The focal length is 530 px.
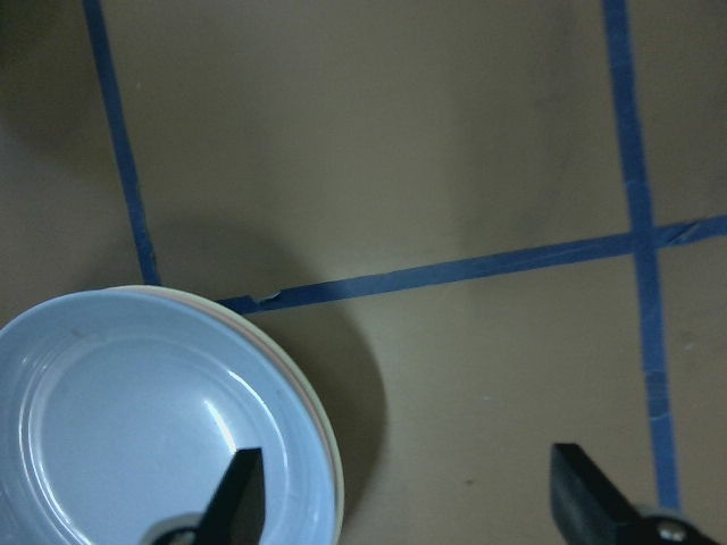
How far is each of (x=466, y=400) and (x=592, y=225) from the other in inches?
4.06

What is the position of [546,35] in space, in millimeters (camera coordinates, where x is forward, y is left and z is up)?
(232, -80, 104)

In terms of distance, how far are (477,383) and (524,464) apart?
1.88 inches

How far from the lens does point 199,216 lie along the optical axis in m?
0.276

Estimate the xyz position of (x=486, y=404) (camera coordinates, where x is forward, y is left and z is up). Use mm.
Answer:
(263, -60, -66)

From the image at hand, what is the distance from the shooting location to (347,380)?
274mm

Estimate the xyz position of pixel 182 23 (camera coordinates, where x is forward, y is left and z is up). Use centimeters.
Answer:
(26.2, 9.1, 12.4)

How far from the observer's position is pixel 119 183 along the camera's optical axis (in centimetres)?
28.2

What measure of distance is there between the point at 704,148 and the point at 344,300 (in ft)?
0.577

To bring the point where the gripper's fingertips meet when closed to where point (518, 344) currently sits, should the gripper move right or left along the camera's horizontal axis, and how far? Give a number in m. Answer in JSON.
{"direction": "right", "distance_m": 0.062}

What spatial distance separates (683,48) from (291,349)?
227 mm

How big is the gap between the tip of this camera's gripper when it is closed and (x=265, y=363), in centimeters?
10.2

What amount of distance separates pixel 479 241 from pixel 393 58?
0.310ft

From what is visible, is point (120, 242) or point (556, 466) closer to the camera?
point (556, 466)

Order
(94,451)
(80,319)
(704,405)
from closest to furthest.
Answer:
(704,405) < (80,319) < (94,451)

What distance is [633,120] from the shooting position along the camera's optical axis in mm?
231

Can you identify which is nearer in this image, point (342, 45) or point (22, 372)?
point (342, 45)

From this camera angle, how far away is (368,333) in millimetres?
268

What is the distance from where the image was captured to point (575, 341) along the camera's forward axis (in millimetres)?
250

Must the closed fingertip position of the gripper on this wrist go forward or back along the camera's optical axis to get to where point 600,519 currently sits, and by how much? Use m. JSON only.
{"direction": "back", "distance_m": 0.044}

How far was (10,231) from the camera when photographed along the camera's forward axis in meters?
0.300

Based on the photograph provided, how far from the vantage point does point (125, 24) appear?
0.268 meters

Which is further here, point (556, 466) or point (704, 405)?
point (704, 405)

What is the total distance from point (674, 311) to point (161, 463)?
27.6cm

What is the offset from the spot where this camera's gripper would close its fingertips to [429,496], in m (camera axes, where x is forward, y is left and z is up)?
(0.116, -0.022, -0.059)

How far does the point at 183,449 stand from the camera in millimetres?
293

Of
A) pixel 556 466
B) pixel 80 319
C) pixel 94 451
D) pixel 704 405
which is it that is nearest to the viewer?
pixel 556 466
